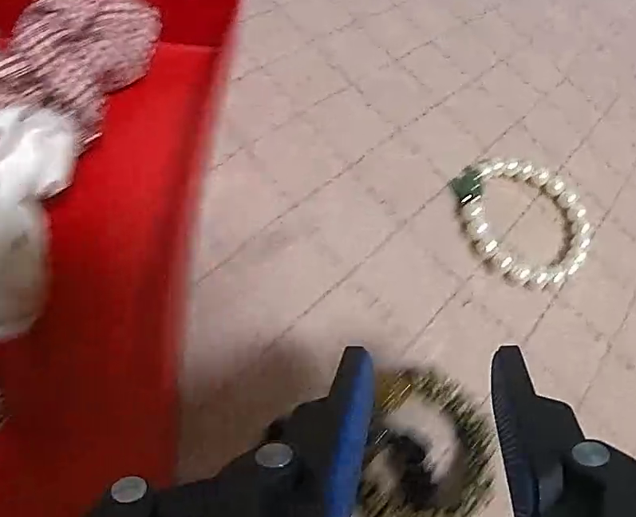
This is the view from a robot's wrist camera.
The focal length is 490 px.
How long would a straight line from the leopard-print scrunchie at (431, 456) to the red tray at (120, 274) be? 127 mm
depth from camera for point (557, 475) 67 mm
Find which of point (313, 34) and the leopard-print scrunchie at (431, 456) lies farther from the camera. point (313, 34)
What depth would a depth sensor at the camera report for the red tray at (120, 274)? 169 mm
Point (15, 238) or point (632, 327), which one's closer? point (15, 238)
Let me know whether point (318, 181) is farther from the camera than 90 mm. Write 1 for yes and 0 for no. 1
Compared with point (169, 77), is point (618, 365) closer to the camera? Write 1 for yes and 0 for no. 1
What is the distance between point (557, 475) and point (318, 181), measured point to point? 158 mm
